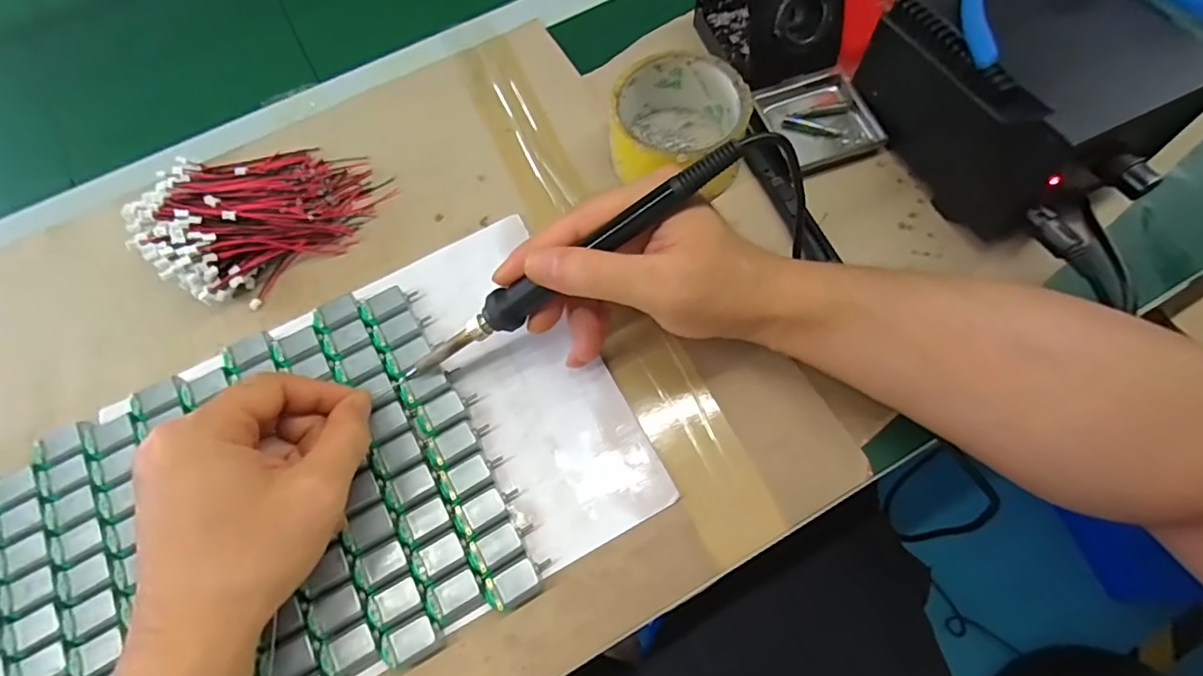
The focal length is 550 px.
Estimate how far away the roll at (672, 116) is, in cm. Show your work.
Edge pixels: (706, 54), (706, 199)
Real size ≈ 9.4 cm
Apparent size = 199 - 54 = 145 px
Depth = focal length · real size / apparent size = 550 · 9.4 / 145 = 35.7 cm
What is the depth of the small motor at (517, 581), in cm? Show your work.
Edge pixels: (488, 601), (538, 572)
Real size ≈ 2.9 cm
Apparent size = √((538 - 488)² + (601 - 572)²) = 58 px
Depth = focal length · real size / apparent size = 550 · 2.9 / 58 = 27.5 cm
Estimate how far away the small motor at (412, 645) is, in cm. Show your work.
Edge pixels: (382, 658), (439, 628)
Real size ≈ 3.2 cm
Apparent size = √((439 - 382)² + (658 - 628)²) = 64 px
Depth = focal length · real size / apparent size = 550 · 3.2 / 64 = 27.5 cm
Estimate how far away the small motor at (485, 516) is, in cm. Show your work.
Edge pixels: (456, 527), (504, 500)
Real size ≈ 2.9 cm
Apparent size = √((504 - 456)² + (527 - 500)²) = 55 px
Depth = focal length · real size / apparent size = 550 · 2.9 / 55 = 29.0 cm
